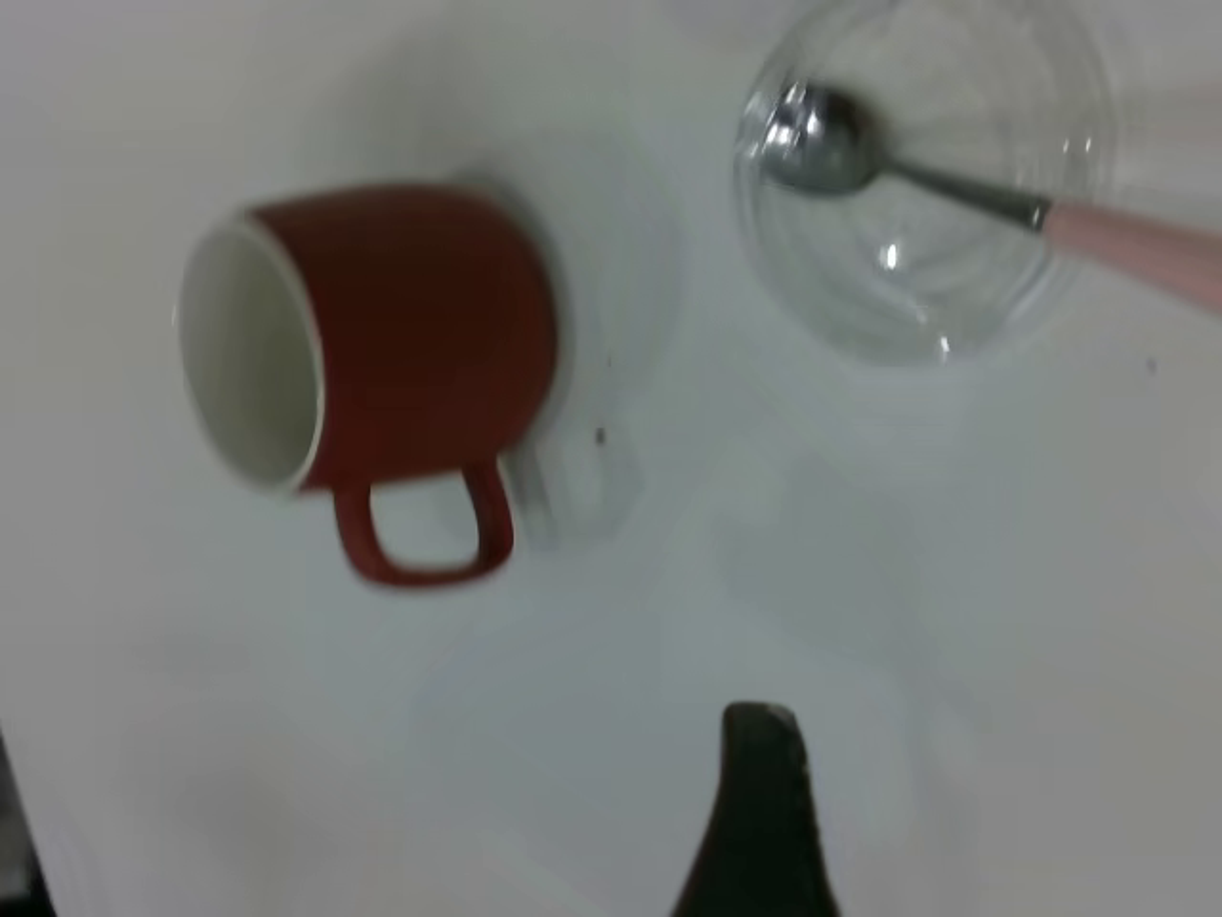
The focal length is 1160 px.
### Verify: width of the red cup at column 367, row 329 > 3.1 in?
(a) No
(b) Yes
b

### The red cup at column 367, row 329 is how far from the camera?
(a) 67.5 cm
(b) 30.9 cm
b

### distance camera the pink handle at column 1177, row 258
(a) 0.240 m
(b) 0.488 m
a

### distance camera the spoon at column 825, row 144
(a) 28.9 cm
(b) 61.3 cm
a

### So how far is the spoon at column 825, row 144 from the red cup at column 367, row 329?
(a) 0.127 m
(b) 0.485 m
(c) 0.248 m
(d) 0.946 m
a

